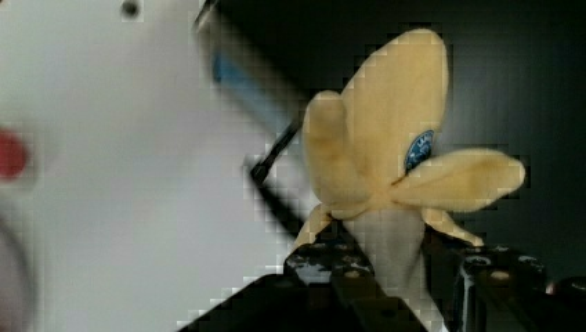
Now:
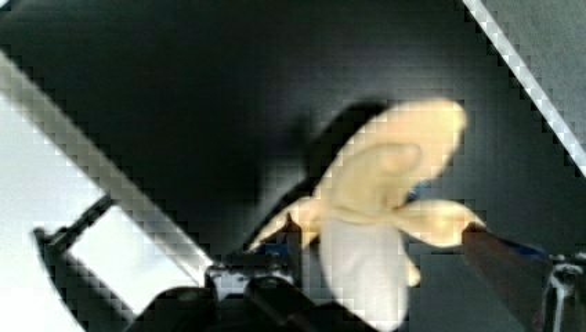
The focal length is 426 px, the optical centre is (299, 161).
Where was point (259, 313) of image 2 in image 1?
on the gripper
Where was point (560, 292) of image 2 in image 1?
on the gripper
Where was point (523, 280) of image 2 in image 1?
on the gripper
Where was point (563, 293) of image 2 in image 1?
on the gripper
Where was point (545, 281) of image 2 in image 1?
on the gripper
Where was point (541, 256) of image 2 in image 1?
on the gripper
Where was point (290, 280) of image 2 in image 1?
on the gripper
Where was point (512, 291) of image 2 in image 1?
on the gripper
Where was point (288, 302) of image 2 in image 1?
on the gripper
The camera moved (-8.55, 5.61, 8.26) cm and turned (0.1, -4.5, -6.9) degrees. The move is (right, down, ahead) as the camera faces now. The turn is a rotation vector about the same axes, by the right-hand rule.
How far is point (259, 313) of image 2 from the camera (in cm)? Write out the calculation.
Match in image 1: it moves with the camera, so can't triangulate
Depth: about 10.1 cm
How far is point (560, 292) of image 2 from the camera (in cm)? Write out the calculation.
Match in image 1: it moves with the camera, so can't triangulate
Depth: about 11.2 cm
